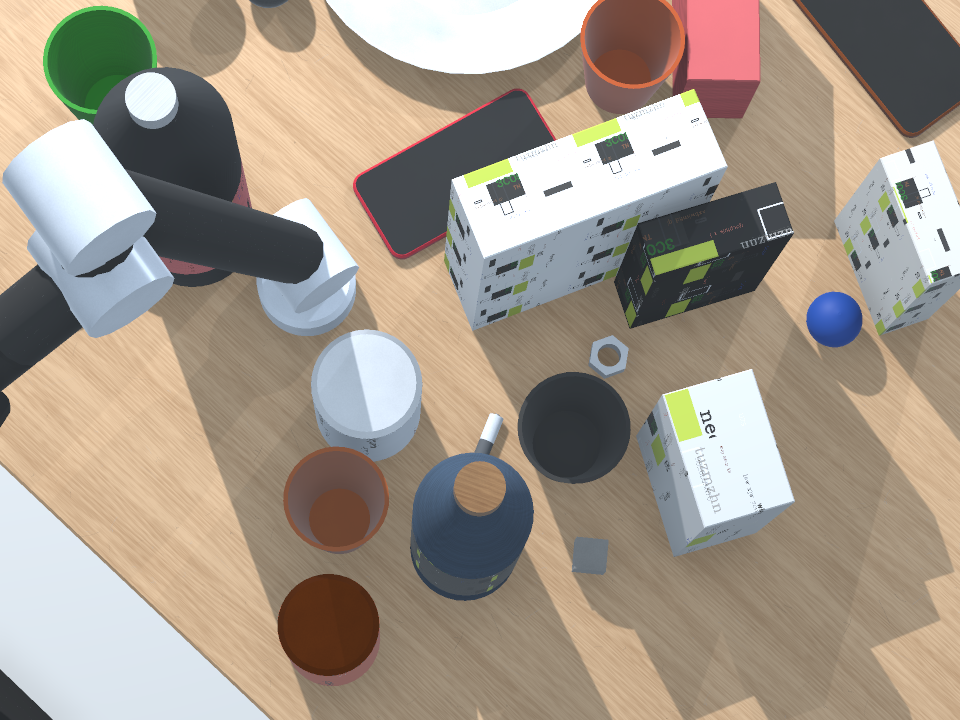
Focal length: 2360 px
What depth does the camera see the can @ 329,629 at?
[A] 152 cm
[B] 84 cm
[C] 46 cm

A

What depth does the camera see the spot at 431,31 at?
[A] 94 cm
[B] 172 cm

B

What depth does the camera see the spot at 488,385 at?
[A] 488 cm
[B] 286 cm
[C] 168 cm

C

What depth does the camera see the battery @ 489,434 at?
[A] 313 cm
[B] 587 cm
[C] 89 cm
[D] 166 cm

D

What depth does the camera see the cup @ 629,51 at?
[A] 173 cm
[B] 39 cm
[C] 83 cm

A

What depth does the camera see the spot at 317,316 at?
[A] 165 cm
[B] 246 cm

A

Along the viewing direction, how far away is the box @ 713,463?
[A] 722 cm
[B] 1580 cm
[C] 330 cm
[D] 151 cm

D

